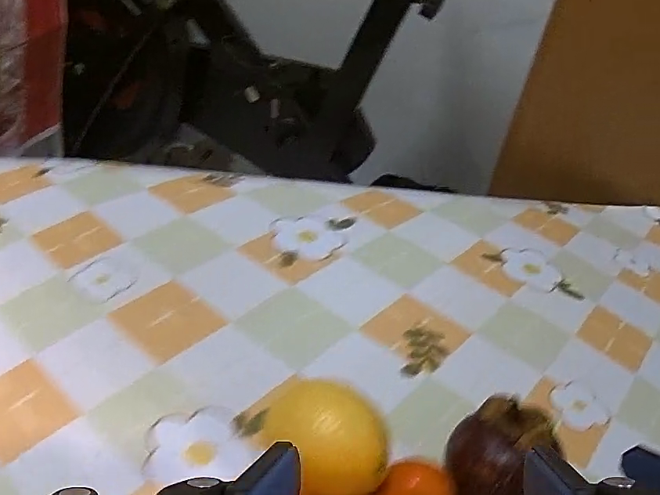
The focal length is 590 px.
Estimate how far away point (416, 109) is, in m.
1.26
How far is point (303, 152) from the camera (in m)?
1.07
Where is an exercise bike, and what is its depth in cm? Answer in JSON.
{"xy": [161, 57], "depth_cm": 100.0}
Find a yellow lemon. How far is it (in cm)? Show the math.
Pixel: (335, 428)
Opposite edges: (290, 386), (370, 492)
Size in the image = √((370 − 290)² + (492 − 386)²) = 133 px
Real size ≈ 6.0 cm
Distance from the camera = focal length × real size / size in the image = 590 × 6.0 / 133 = 26.6 cm
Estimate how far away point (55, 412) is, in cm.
26.8
